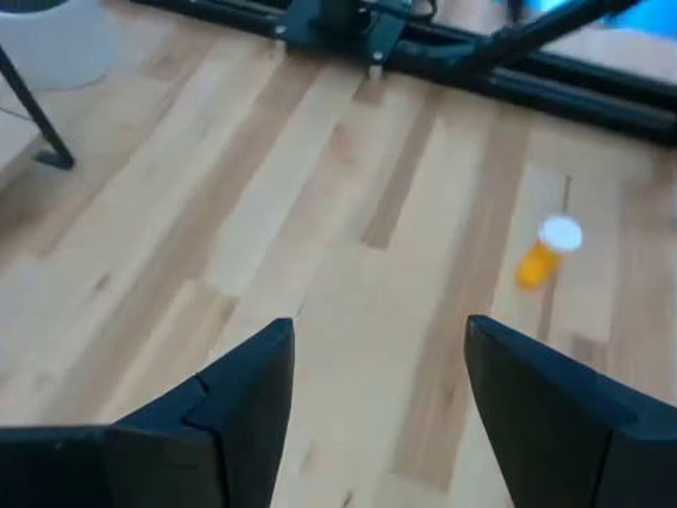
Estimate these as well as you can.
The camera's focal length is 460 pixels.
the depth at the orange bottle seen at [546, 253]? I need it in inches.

That's 12.6 in.

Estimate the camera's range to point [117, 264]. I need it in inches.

Point [117, 264] sits about 13.9 in away.

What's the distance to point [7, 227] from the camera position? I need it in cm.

About 36.7 cm.

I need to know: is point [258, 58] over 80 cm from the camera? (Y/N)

N.

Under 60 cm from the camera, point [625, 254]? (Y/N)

Y.

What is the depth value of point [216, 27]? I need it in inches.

Estimated at 20.4 in.

